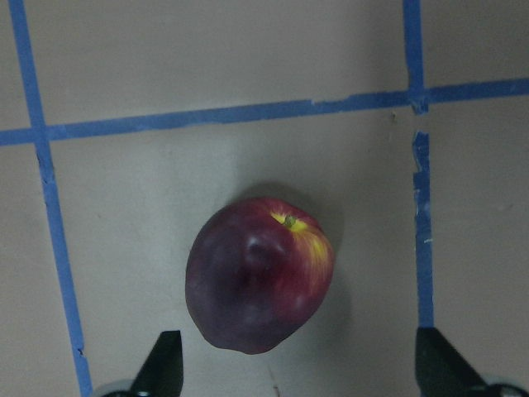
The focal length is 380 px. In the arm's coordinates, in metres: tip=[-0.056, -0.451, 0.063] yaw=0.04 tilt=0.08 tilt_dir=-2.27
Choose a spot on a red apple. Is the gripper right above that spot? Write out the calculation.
Red apple: at (258, 285)
Going straight down, the gripper lands at: (295, 303)
Gap right in the picture: about -0.019 m
Gap up in the picture: about 0.011 m
Picture right, in the arm's axes = (cos(yaw), sin(yaw)) = (cos(0.04), sin(0.04)) = (0.999, 0.040)
Picture up, in the arm's axes = (-sin(yaw), cos(yaw)) = (-0.040, 0.999)
Move = gap right * picture right + gap up * picture up = -0.019 * (0.999, 0.040) + 0.011 * (-0.040, 0.999) = (-0.019, 0.010) m
Target = tip + move = (-0.056, -0.451) + (-0.019, 0.010) = (-0.075, -0.441) m
Length of the move = sqrt((-0.019)^2 + 0.010^2) = 0.021 m
Lined up (within 0.02 m)? 0.021 >= 0.02, so no
